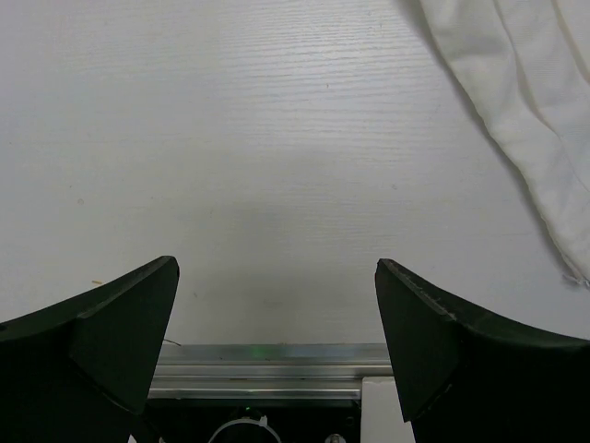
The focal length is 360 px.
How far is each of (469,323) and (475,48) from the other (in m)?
0.246

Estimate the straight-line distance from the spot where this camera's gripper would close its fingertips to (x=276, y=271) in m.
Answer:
0.151

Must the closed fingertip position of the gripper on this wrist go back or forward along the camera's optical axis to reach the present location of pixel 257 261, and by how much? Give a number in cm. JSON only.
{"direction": "forward", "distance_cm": 14.9}

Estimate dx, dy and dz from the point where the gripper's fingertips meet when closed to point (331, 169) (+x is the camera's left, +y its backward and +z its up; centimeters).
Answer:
(-3.9, -13.2, 6.0)

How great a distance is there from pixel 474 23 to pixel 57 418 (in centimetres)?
31.0

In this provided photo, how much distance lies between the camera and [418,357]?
0.333 ft

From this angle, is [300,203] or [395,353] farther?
[300,203]

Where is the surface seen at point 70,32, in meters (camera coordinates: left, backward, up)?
(0.165, -0.272, 0.146)

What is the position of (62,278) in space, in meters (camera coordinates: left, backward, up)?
(0.196, -0.311, -0.046)

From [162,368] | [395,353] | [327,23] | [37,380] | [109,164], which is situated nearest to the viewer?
[37,380]

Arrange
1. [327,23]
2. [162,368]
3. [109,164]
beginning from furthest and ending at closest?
[162,368] → [109,164] → [327,23]

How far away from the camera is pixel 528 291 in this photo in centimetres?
29.2

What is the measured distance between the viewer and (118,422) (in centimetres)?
10.1

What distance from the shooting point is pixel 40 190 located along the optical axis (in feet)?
0.973

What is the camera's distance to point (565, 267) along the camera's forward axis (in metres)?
0.287

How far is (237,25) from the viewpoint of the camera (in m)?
0.265

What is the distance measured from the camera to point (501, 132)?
26.9cm

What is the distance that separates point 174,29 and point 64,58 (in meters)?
0.089

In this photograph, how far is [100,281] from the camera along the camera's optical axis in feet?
1.016

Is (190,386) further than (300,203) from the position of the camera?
Yes

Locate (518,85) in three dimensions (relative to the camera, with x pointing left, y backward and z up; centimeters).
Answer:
(-16.5, -25.5, 10.0)

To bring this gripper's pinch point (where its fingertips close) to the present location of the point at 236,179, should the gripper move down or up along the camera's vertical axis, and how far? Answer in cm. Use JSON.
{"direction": "up", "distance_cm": 5.3}

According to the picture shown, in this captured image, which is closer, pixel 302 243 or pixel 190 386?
pixel 302 243

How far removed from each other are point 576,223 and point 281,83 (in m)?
0.254

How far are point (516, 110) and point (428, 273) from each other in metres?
0.138

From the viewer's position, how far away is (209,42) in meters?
0.268

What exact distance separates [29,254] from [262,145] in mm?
222
